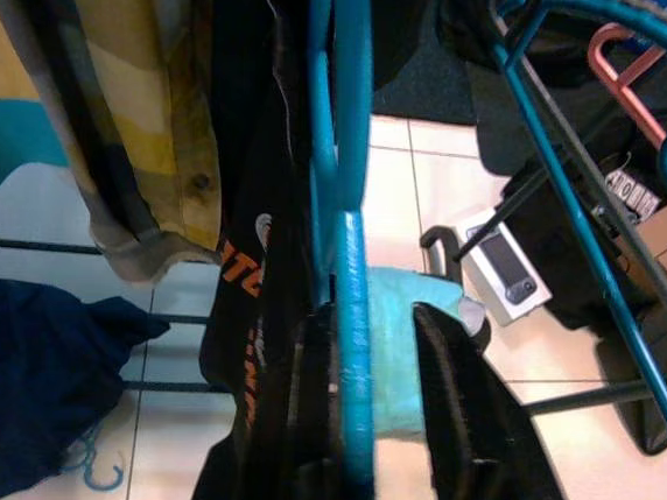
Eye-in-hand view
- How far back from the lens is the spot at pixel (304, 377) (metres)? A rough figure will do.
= 0.08
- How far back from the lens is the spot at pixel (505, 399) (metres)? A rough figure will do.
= 0.08
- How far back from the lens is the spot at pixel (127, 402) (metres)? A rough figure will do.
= 0.82
